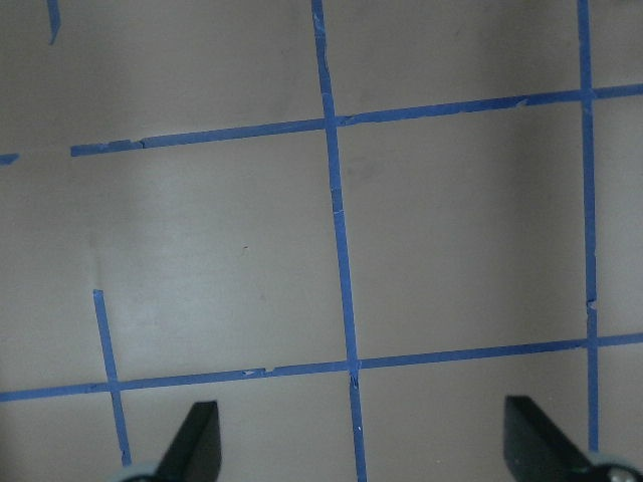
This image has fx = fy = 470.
[request] Give the depth of the spot at pixel (x=585, y=80) relative to the camera.
[reply] 42.6 centimeters.
[request] What distance separates the spot at pixel (x=120, y=467) from the camera?
[reply] 49.6 centimeters.
[request] Could you check if the spot at pixel (x=294, y=180) is closer to the camera than 90 centimeters? (yes/no)
[reply] Yes.
[request] I'd like the distance from the camera to the spot at pixel (x=51, y=397).
[reply] 48.2 centimeters.
[request] Tell me the distance from the viewpoint to the spot at pixel (x=52, y=429).
[reply] 48.8 centimeters.
[request] What's the camera depth reading for the spot at pixel (x=145, y=429)?
[reply] 48.8 centimeters.
